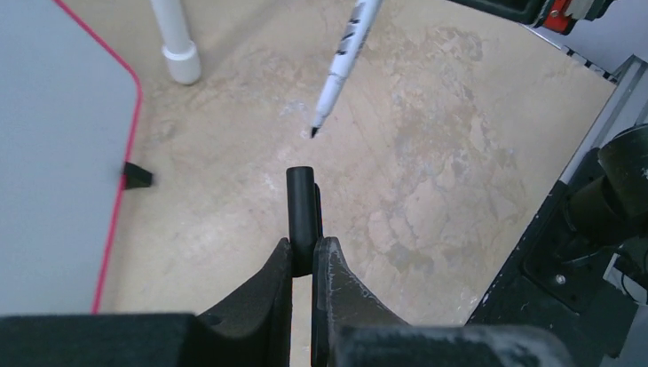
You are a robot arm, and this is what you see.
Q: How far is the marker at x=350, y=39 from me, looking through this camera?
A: Approximately 17.0 centimetres.
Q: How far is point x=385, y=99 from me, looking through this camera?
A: Approximately 46.0 centimetres.
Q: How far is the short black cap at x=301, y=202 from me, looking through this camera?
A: Approximately 14.5 centimetres.
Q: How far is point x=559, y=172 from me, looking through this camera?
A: Approximately 43.7 centimetres.
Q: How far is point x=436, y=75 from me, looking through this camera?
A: Approximately 48.6 centimetres.
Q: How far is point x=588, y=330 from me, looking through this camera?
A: Approximately 35.1 centimetres.
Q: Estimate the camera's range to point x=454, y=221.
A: Approximately 39.7 centimetres.
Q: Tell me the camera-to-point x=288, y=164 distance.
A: Approximately 40.9 centimetres.
